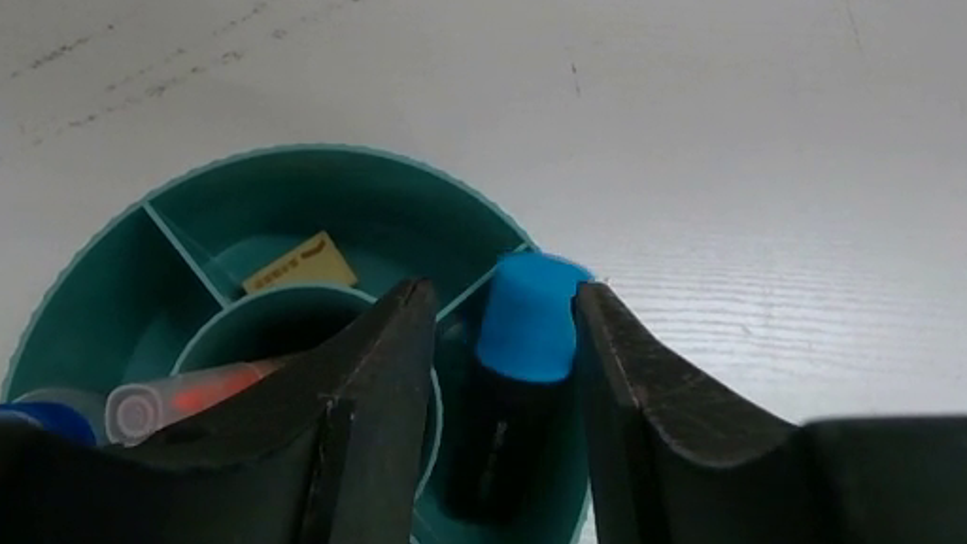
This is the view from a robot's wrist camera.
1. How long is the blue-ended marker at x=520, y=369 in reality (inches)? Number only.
3.1
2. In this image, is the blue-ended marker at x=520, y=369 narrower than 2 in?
Yes
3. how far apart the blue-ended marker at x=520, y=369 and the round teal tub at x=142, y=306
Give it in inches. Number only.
4.9
